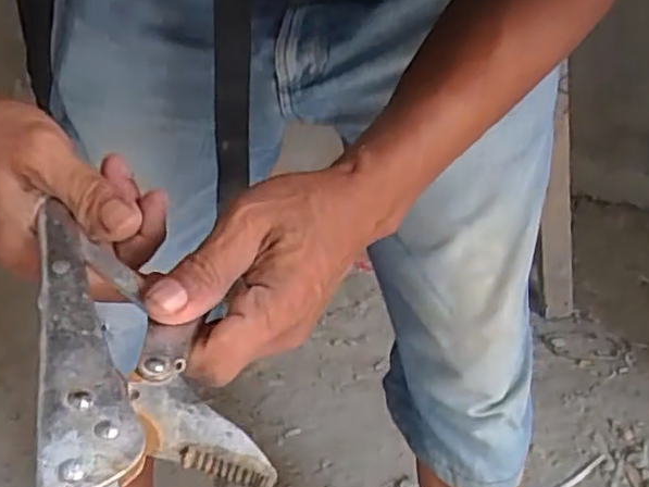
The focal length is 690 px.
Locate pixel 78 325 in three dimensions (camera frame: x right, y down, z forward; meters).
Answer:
(-0.096, 0.032, 0.271)

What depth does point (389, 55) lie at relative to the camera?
52.4cm

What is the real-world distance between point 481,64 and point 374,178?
8.8cm

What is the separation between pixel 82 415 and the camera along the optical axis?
0.243m

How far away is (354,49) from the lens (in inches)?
20.45

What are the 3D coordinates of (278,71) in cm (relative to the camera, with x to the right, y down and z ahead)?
(-3.4, -12.8, 52.7)

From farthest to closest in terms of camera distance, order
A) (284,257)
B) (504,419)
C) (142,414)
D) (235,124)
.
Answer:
1. (504,419)
2. (235,124)
3. (284,257)
4. (142,414)

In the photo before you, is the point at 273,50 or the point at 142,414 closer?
the point at 142,414

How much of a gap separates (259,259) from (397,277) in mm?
256

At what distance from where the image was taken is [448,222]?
1.719 ft

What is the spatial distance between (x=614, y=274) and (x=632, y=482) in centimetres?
63.7

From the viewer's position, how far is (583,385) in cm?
129.0

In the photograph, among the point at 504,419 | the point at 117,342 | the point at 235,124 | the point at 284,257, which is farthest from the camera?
the point at 117,342

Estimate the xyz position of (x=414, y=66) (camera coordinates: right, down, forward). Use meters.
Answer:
(0.051, -0.099, 0.396)

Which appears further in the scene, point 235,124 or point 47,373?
point 235,124

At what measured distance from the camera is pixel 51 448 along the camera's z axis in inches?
9.14

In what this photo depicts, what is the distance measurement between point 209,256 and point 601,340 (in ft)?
4.206

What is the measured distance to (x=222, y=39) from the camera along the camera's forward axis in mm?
481

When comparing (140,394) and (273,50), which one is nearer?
(140,394)

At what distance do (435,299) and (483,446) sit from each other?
0.474 feet

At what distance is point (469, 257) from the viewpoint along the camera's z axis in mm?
524

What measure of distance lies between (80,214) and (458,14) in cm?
23.5

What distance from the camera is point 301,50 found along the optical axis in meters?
0.520
